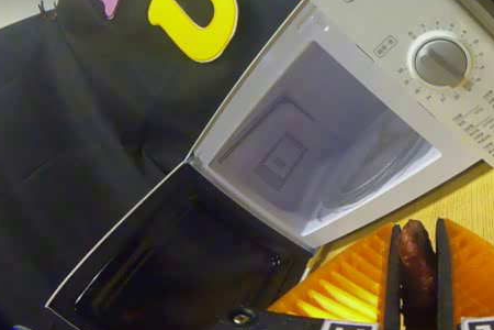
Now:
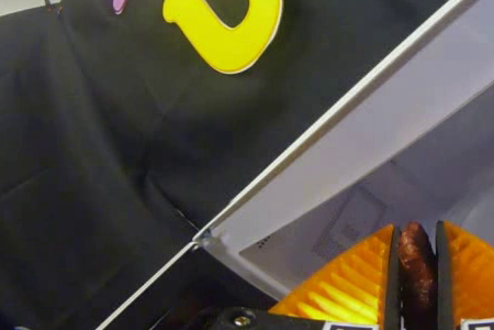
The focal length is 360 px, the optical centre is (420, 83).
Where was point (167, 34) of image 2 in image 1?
[153, 34]
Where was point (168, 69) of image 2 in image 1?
[156, 62]
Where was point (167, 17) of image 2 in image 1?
[152, 20]
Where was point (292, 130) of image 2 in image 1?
hidden
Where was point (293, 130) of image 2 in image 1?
hidden
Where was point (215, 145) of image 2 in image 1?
[196, 119]
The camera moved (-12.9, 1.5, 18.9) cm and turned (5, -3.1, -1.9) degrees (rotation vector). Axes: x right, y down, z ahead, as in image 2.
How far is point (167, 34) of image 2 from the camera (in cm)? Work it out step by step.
Same point in image 1: (153, 34)
Lens distortion: too large to triangulate
Depth ≈ 62.1 cm
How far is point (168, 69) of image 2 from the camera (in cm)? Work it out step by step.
Same point in image 1: (156, 62)
Lens distortion: too large to triangulate
Depth ≈ 63.9 cm
